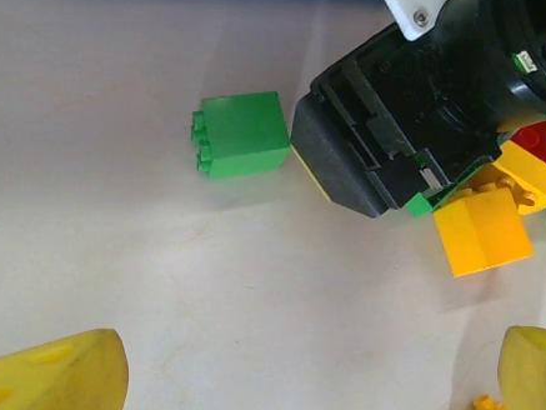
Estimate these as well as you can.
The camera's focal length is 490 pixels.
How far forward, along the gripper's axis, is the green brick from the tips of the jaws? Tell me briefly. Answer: 15 cm from the fingertips.
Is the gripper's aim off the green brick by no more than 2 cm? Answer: Nope.
